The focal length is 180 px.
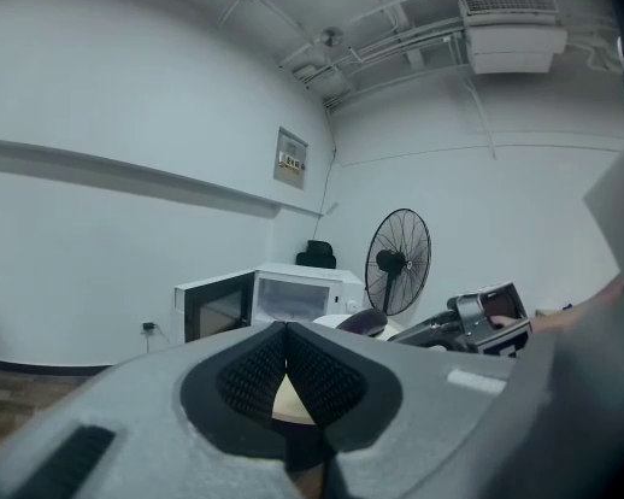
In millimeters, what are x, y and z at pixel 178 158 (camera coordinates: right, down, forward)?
(-851, -587, 897)

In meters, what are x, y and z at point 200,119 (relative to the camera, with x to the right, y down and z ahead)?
(-0.766, -0.918, 0.946)

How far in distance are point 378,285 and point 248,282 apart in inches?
47.26

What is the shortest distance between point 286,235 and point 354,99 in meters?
2.08

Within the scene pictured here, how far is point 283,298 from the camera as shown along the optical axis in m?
0.97

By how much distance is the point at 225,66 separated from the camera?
0.97 m

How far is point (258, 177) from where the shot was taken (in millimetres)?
1422

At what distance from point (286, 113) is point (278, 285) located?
1.70 m

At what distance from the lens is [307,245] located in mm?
2117

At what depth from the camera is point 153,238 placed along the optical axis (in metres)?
0.96

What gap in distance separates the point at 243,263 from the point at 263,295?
0.80m

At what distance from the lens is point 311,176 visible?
1.99 m

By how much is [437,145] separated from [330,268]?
1.75 meters

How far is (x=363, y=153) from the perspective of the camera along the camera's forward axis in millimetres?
2021

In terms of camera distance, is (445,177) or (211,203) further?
(445,177)

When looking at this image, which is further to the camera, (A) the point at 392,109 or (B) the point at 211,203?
(A) the point at 392,109

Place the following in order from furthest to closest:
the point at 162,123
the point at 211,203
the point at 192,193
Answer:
1. the point at 211,203
2. the point at 192,193
3. the point at 162,123

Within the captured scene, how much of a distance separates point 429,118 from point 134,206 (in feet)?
9.10

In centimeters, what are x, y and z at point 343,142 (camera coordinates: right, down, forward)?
(45.4, -138.5, 216.6)

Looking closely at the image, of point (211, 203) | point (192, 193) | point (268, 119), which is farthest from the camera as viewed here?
point (268, 119)

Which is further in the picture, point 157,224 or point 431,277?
point 431,277

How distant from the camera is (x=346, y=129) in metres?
2.13

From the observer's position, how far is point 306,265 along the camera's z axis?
1.96 meters
